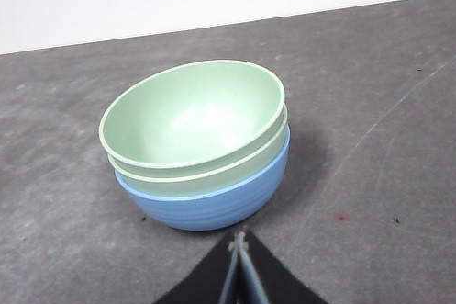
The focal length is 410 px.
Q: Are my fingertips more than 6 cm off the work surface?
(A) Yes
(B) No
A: A
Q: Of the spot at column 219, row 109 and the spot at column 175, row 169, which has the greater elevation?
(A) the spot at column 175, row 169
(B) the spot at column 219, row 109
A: A
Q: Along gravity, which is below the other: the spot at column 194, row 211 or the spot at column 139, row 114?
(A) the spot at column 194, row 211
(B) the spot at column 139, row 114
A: A
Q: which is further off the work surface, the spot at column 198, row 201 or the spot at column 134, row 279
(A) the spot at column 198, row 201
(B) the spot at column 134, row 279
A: A
